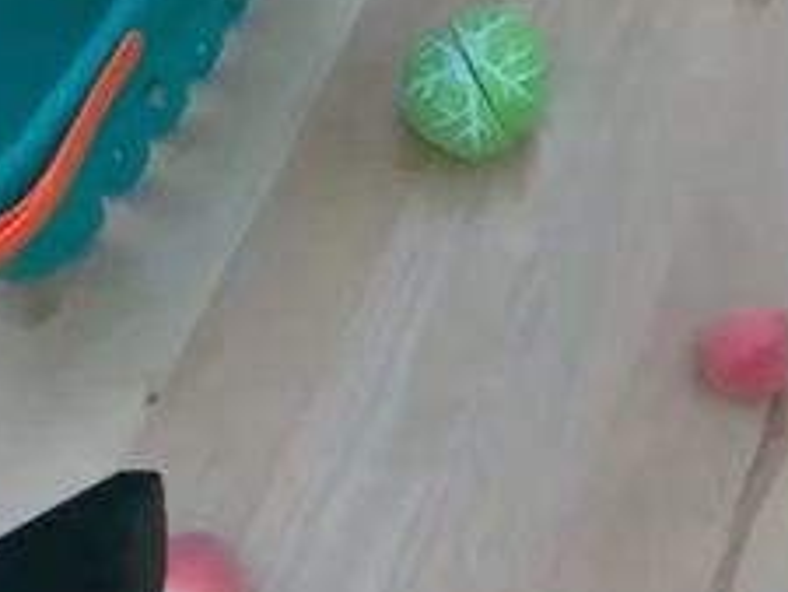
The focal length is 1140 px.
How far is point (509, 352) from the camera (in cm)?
38.1
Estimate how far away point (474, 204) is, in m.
0.402
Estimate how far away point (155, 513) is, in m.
0.105
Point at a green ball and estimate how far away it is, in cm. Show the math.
Location: (474, 82)
Opposite edges: (476, 12), (476, 159)
Span in pixels = 159 - 12 = 147 px
True span ≈ 5.0 cm
Depth = focal length * true span / span in pixels = 1140 * 5.0 / 147 = 38.8 cm
